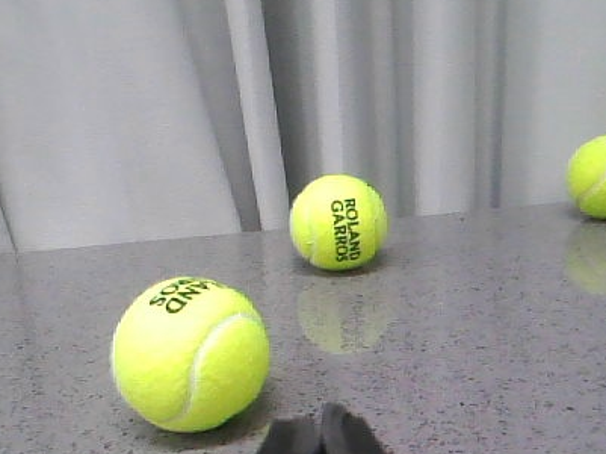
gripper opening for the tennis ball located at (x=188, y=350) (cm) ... 6.7
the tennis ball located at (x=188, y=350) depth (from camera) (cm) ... 30.2
